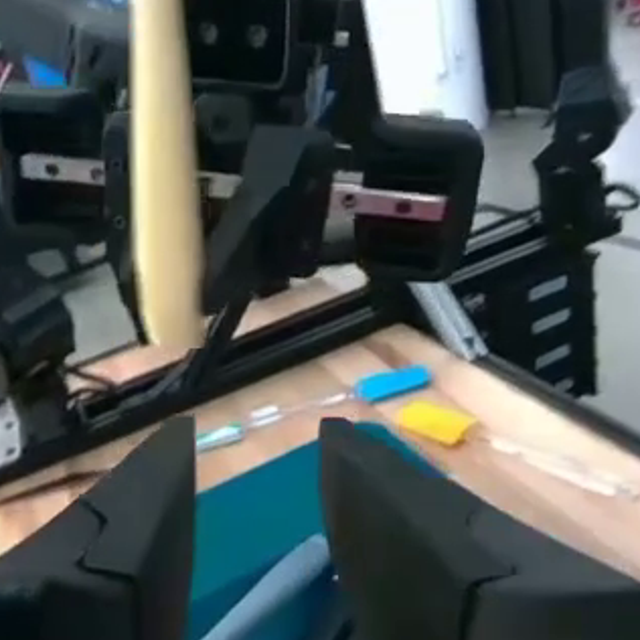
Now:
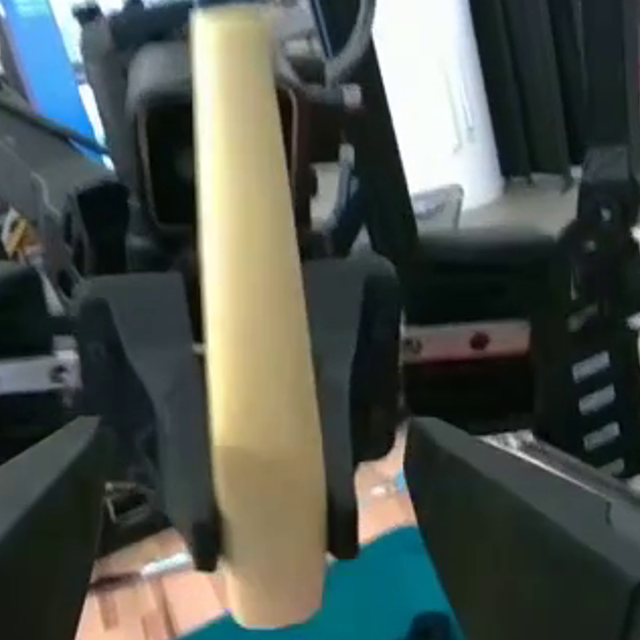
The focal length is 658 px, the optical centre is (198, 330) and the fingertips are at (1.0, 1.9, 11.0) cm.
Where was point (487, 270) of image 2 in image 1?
[422, 153]
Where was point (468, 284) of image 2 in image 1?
[406, 163]
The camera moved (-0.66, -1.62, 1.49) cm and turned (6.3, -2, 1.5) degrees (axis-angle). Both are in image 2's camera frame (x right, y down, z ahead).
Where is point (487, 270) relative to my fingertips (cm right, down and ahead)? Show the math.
Same point in image 1: (422, 153)
Lens distortion: small
Corrected for the turn = (422, 153) rotated by (-6.3, 2, -1.5) degrees = (439, 221)
Parallax in y = 221 - 270 = -49 px
Pixels from centre = 221 - 330 = -109 px
Depth = (focal length * move down - pixels from centre * move ahead) / parallax = (658 * (-1.62) - (-109) * 1.49) / (-49) = (-1065.96 - (-162.41)) / (-49) = -903.55 / (-49) = 18.4 cm
Right of the camera = (x - centre x) * depth / focal length = (487 - 198) * 18.4 / 658 = 8.1 cm
Down from the camera = (y - centre y) * depth / focal length = (270 - 330) * 18.4 / 658 = -1.7 cm
From the fingertips = (right, down, depth) - fingertips = (8.1, -1.7, 18.4) - (1.0, 1.9, 11.0) = (7.1, -3.6, 7.4) cm
Between the fingers? no
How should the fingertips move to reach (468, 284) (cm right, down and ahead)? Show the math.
Same point in image 1: (406, 163)
Lens distortion: small
Corrected for the turn = (406, 163) rotated by (-6.3, 2, -1.5) degrees = (423, 231)
Parallax in y = 231 - 284 = -53 px
Pixels from centre = 231 - 330 = -99 px
Depth = (focal length * move down - pixels from centre * move ahead) / parallax = (658 * (-1.62) - (-99) * 1.49) / (-53) = (-1065.96 - (-147.51)) / (-53) = -918.45 / (-53) = 17.3 cm
Right of the camera = (x - centre x) * depth / focal length = (468 - 198) * 17.3 / 658 = 7.1 cm
Down from the camera = (y - centre y) * depth / focal length = (284 - 330) * 17.3 / 658 = -1.2 cm
From the fingertips = (right, down, depth) - fingertips = (7.1, -1.2, 17.3) - (1.0, 1.9, 11.0) = (6.1, -3.1, 6.3) cm
Between the fingers? no
